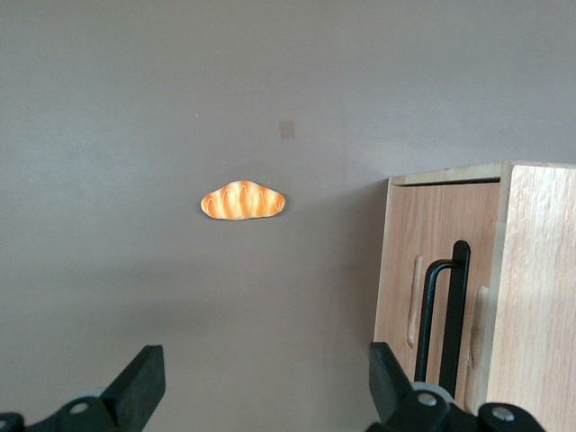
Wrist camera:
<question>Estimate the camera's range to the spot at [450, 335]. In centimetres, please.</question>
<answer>36.0 cm</answer>
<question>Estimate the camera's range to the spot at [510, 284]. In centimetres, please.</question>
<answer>28.2 cm</answer>
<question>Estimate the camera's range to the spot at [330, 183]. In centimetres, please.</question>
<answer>60.0 cm</answer>
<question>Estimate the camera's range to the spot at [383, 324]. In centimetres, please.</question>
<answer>58.2 cm</answer>
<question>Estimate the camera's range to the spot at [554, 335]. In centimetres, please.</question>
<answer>28.6 cm</answer>
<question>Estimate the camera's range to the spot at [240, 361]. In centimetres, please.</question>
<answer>61.7 cm</answer>
